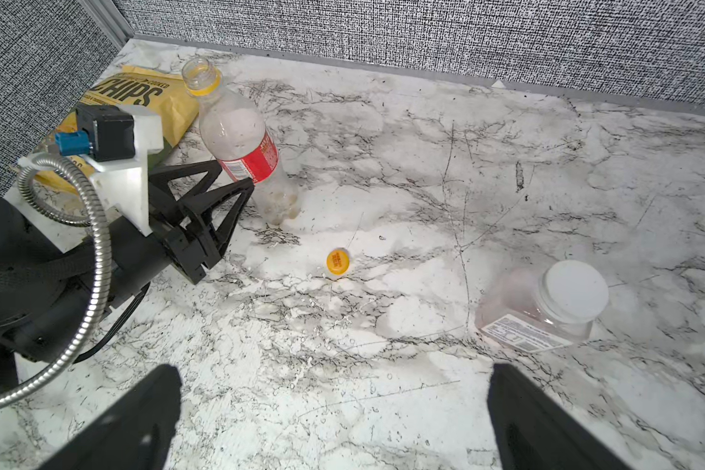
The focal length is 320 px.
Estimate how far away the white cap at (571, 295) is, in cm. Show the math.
Real span ≈ 4.2 cm
Opposite edges: (556, 317), (591, 266)
Apparent span = √((591 - 556)² + (317 - 266)²) = 62 px
Depth = focal length × real span / apparent span = 320 × 4.2 / 62 = 21.7 cm
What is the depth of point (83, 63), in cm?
70.5
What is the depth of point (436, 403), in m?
0.340
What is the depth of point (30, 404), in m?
0.396
